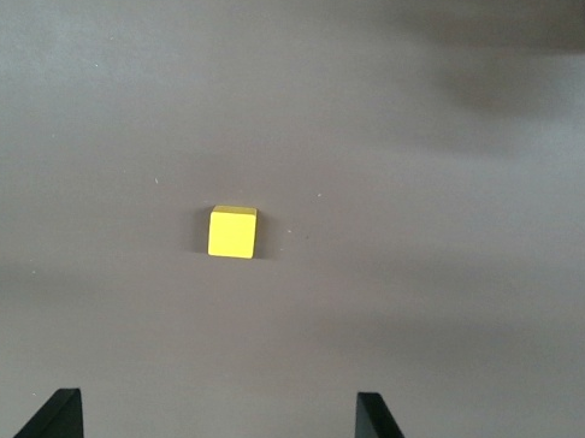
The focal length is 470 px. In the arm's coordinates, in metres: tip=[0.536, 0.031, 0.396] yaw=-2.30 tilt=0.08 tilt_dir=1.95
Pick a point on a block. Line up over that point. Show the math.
Block: at (232, 232)
Going straight down, the gripper lands at: (252, 229)
Gap right in the picture: about -0.021 m
Gap up in the picture: about -0.004 m
Picture right, in the arm's axes = (cos(yaw), sin(yaw)) = (cos(-2.30), sin(-2.30)) = (-0.666, -0.746)
Picture up, in the arm's axes = (-sin(yaw), cos(yaw)) = (0.746, -0.666)
Move = gap right * picture right + gap up * picture up = -0.021 * (-0.666, -0.746) + (-0.004) * (0.746, -0.666) = (0.011, 0.018) m
Target = tip + move = (0.536, 0.031) + (0.011, 0.018) = (0.547, 0.049) m
Length of the move = sqrt(0.011^2 + 0.018^2) = 0.021 m
Lined up before the move (within 0.02 m)? 0.021 >= 0.02, so no
